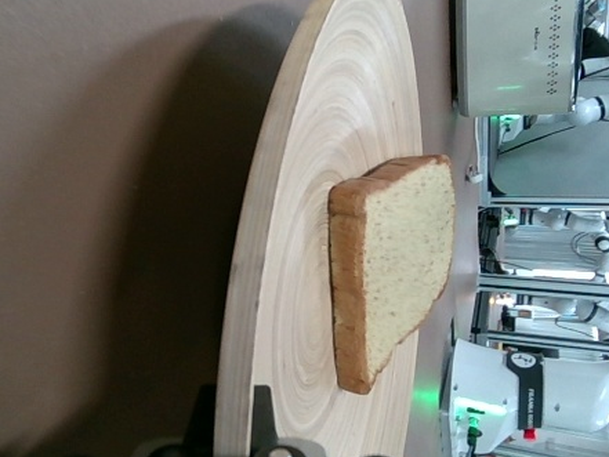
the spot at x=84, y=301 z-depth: 5.4 inches
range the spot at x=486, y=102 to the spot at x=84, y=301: 33.5 inches
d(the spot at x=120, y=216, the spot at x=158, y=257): 0.8 inches
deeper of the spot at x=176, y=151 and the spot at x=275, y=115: the spot at x=176, y=151
